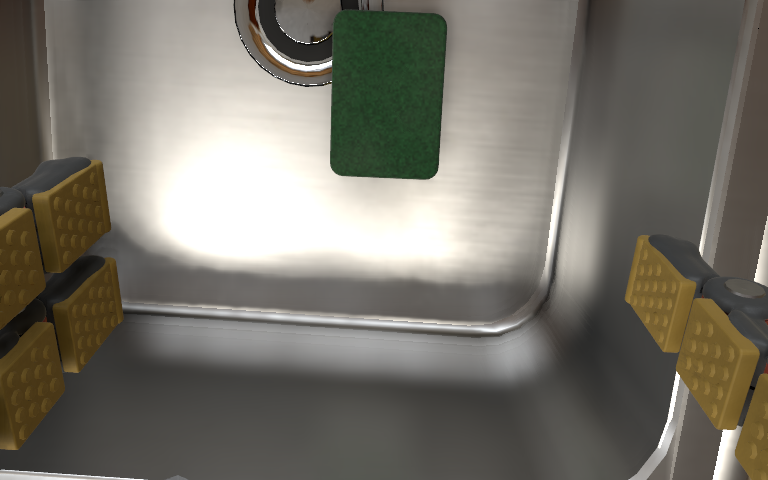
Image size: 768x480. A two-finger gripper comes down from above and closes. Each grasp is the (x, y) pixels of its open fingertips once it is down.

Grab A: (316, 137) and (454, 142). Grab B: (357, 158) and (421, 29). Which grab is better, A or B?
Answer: A

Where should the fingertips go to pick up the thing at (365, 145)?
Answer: [[318, 92], [458, 99]]

